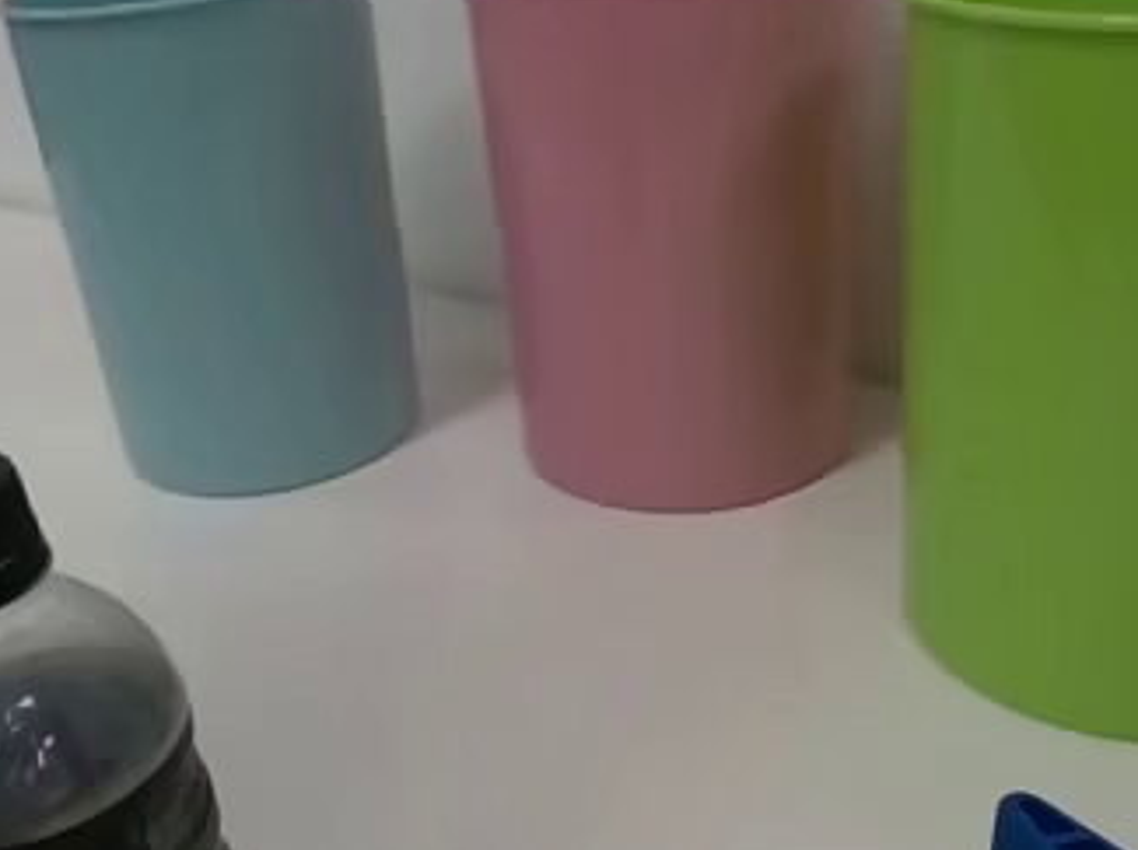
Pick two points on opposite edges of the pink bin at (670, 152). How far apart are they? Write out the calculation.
Real size ≈ 13.6 cm
Edges: (501, 221), (847, 198)
Size in the image = √((847 - 501)² + (221 - 198)²) = 347 px
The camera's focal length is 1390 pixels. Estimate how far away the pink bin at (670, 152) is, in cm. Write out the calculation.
Depth = focal length × real size / size in the image = 1390 × 13.6 / 347 = 54.5 cm
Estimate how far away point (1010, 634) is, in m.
0.430
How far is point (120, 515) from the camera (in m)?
0.627
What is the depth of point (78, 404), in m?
0.748
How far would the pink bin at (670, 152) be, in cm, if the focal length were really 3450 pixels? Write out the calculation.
Depth = focal length × real size / size in the image = 3450 × 13.6 / 347 = 135.2 cm
